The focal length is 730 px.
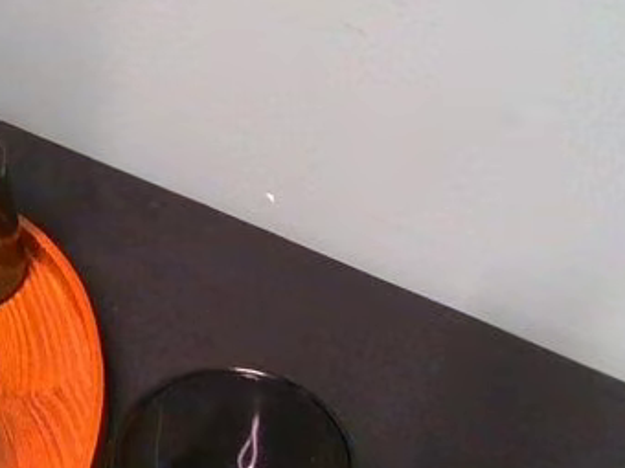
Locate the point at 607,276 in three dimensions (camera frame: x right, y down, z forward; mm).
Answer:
(117, 18, 308)

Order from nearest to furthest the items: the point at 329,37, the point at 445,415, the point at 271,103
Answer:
the point at 445,415 → the point at 329,37 → the point at 271,103

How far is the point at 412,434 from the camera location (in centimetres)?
27.9

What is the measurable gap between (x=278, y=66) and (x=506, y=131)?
10.4cm

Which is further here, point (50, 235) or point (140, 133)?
point (140, 133)

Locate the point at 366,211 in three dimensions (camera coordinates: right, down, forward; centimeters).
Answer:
(2.5, -1.0, 35.1)

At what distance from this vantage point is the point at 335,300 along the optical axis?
1.123ft

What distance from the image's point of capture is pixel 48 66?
0.418 m

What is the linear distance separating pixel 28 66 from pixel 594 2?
31.1cm

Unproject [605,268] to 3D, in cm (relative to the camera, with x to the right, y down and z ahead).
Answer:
(11.6, 1.5, 30.7)

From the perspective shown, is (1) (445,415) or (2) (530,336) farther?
(2) (530,336)

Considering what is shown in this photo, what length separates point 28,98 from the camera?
17.38 inches

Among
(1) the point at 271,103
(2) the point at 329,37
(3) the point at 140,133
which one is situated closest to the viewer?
(2) the point at 329,37

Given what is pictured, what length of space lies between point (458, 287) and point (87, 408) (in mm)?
177

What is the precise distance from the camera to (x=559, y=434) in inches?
11.34

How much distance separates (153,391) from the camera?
0.666ft

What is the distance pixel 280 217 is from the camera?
14.97 inches

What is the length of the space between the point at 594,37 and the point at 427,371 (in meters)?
0.139

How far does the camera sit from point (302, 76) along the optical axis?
1.093 ft

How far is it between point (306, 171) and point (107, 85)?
0.129 meters

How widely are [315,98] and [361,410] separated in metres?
0.141

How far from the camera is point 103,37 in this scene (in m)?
0.384

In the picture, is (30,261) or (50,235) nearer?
(30,261)
